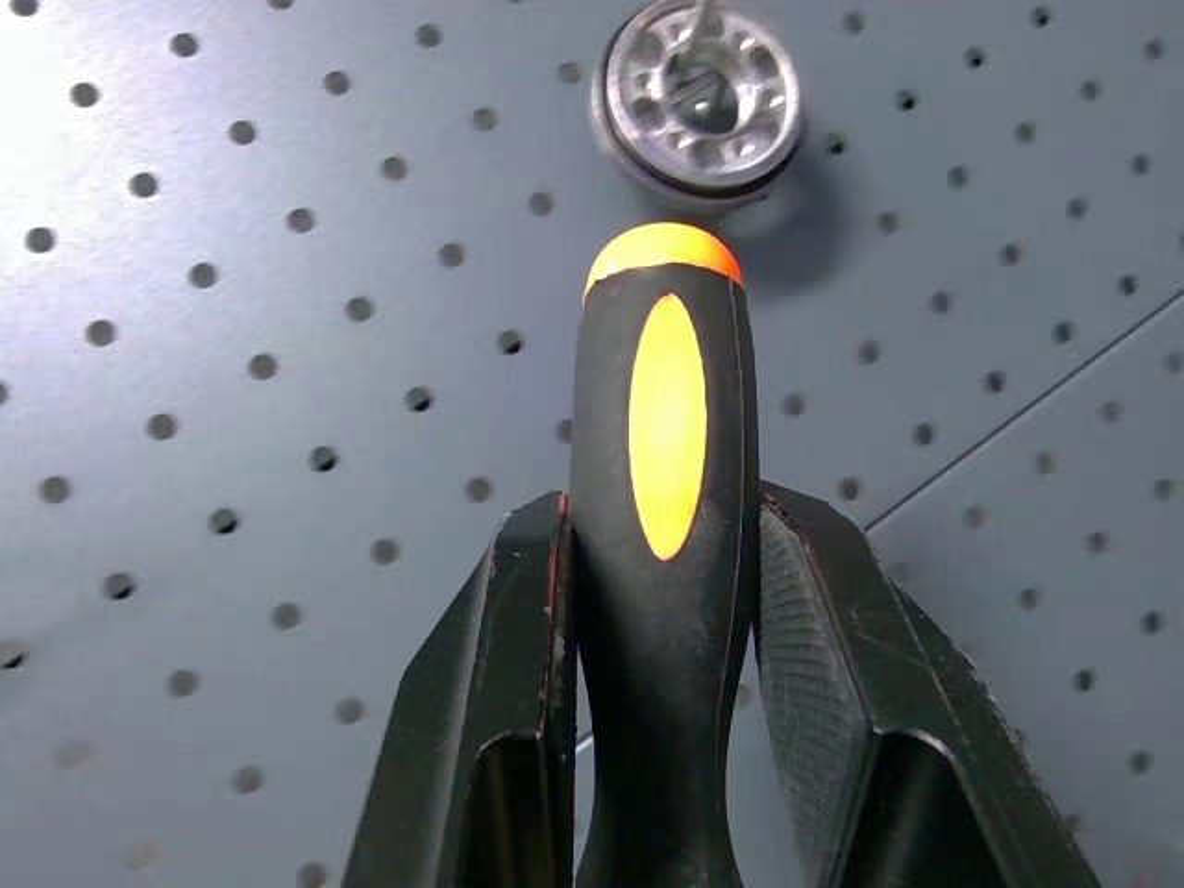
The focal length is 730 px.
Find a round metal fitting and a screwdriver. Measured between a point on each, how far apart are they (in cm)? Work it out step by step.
Round metal fitting: pixel (702, 95), depth ≈ 17.1 cm
Screwdriver: pixel (665, 409), depth ≈ 8.7 cm
Offset in the image plane ≈ 8.1 cm
Depth offset = 17.1 - 8.7 = 8.4 cm
Straight-line distance = sqrt(offset in the image plane^2 + depth offset^2) = sqrt(8.1^2 + 8.4^2) = 11.7 cm
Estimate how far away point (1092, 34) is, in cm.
21.3
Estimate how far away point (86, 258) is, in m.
0.17
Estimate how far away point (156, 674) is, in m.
0.17
